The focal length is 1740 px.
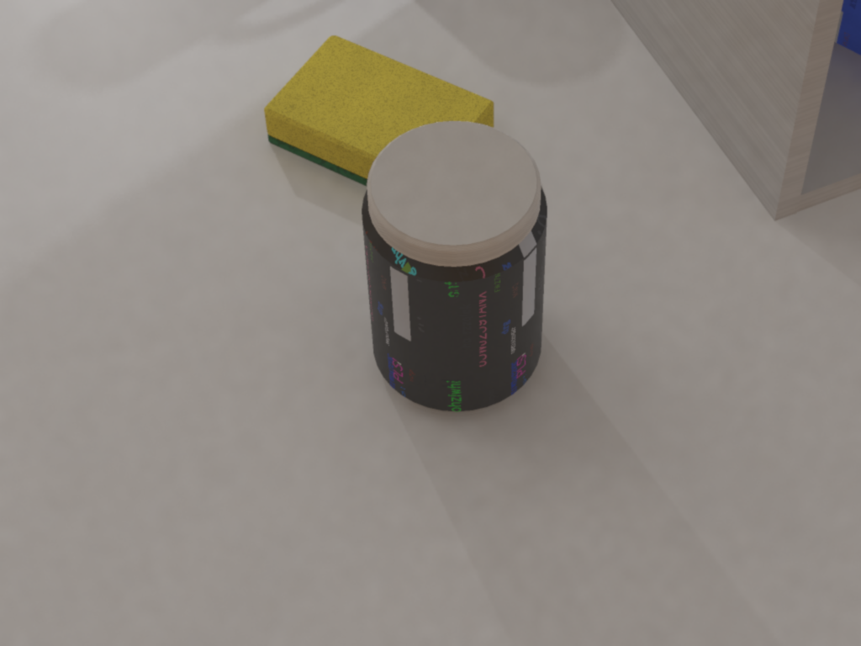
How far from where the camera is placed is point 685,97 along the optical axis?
1.03 metres

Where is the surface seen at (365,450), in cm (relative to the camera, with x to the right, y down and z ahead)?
(-3.3, 6.5, 88.5)

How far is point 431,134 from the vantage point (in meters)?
0.84

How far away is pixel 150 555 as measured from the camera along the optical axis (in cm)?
85.1

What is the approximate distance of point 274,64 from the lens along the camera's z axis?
1.06 meters

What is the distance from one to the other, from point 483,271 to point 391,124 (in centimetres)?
20.3

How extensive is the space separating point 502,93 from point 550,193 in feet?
0.27

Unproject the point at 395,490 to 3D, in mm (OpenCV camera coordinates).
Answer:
(-17, 84, 870)

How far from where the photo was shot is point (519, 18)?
107.5 centimetres

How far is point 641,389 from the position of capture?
2.965 feet

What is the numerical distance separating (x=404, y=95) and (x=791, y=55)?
22.8 centimetres

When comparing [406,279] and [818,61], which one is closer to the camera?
[406,279]

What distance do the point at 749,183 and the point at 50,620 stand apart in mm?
451

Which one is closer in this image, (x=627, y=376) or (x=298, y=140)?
(x=627, y=376)

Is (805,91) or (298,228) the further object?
(298,228)

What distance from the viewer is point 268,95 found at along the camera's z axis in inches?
40.94

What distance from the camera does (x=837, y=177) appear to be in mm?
970

